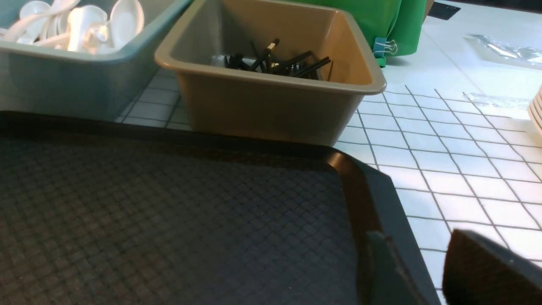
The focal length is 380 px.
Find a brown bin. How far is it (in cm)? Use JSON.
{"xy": [245, 104], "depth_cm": 39.4}
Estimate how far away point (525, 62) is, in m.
0.804
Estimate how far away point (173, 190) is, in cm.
33.8
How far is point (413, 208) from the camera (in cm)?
37.9
